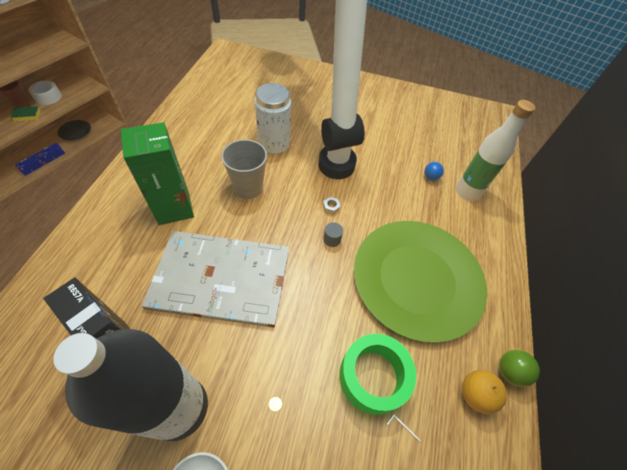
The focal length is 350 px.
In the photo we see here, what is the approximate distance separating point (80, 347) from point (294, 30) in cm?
163.6

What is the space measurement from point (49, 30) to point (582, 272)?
6.805 ft

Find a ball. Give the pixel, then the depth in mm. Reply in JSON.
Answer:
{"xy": [433, 171], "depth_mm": 787}

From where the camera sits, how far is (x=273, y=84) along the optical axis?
746mm

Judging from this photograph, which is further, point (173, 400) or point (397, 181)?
point (397, 181)

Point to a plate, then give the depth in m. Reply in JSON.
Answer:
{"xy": [420, 281], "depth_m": 0.669}

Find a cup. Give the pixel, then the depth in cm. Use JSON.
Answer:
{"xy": [245, 160], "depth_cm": 74.4}

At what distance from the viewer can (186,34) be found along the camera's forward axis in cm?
231.6

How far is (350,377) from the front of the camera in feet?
1.715

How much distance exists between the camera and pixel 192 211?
2.297 feet

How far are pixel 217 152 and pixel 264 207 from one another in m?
0.197

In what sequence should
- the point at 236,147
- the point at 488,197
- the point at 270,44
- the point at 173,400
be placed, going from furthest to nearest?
the point at 270,44, the point at 488,197, the point at 236,147, the point at 173,400

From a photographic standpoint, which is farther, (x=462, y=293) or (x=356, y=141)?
(x=356, y=141)

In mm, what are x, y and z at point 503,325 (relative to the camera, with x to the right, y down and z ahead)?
(343, 164, 637)

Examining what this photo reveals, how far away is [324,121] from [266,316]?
15.92 inches

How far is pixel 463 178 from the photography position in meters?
0.774

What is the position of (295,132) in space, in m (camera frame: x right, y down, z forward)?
(-0.046, -0.254, 0.876)

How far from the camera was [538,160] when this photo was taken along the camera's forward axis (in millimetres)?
1093

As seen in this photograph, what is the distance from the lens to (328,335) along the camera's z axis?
1.981 feet

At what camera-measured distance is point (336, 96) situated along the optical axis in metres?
0.664
